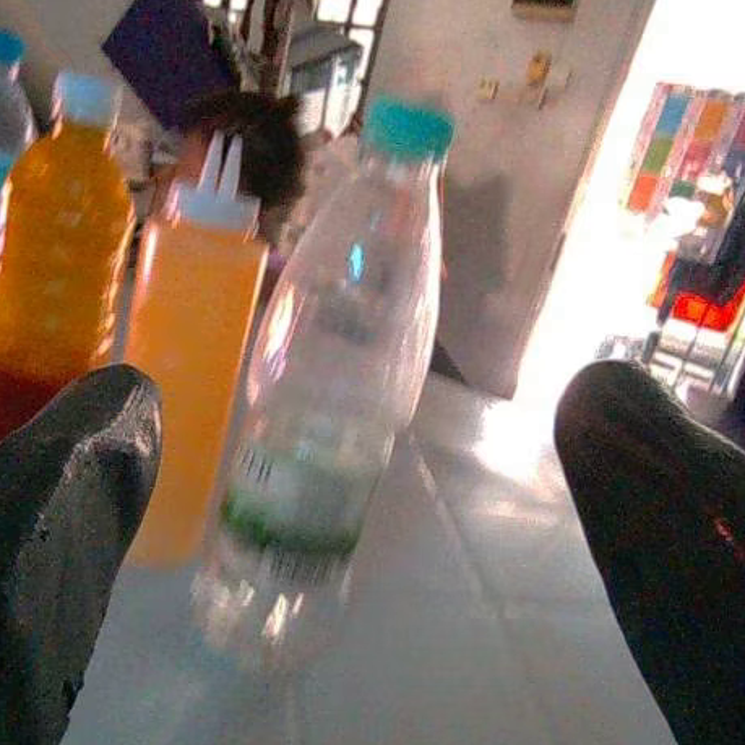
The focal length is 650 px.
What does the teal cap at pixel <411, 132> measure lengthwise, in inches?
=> I make the teal cap at pixel <411, 132> about 1.1 in.
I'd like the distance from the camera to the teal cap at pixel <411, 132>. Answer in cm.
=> Looks like 21.2 cm.
